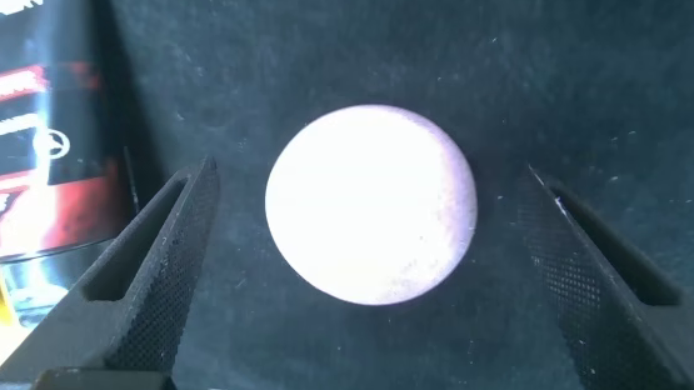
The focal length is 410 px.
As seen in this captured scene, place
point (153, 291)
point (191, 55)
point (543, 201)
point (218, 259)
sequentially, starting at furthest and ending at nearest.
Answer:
point (218, 259) → point (191, 55) → point (543, 201) → point (153, 291)

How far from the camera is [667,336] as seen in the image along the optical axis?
0.07 metres

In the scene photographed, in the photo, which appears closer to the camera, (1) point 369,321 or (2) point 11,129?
(2) point 11,129

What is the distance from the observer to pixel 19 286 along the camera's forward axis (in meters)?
0.13

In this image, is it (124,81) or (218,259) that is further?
(218,259)

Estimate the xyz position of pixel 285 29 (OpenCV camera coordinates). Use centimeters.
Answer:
(-2.0, -5.4, 13.1)

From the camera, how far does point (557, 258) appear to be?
0.10 metres

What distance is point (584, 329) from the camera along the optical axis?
0.09m

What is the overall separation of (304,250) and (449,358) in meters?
0.11

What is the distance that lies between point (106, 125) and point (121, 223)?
3.5 centimetres

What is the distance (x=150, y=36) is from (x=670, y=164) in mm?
186

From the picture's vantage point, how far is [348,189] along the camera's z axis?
0.11 m

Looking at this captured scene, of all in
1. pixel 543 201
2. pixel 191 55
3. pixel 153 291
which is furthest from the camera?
pixel 191 55

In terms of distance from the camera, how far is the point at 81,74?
0.13m

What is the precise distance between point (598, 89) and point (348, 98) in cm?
8.3

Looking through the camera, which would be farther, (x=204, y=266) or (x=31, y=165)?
(x=204, y=266)

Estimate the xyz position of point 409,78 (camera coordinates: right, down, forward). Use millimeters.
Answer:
(21, -39, 136)

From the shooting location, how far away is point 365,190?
0.365 feet

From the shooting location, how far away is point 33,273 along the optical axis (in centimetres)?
12.9

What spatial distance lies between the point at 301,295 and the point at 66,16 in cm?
13.5

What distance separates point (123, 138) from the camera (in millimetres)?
149

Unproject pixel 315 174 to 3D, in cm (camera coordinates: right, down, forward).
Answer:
(-0.9, -0.6, 11.6)
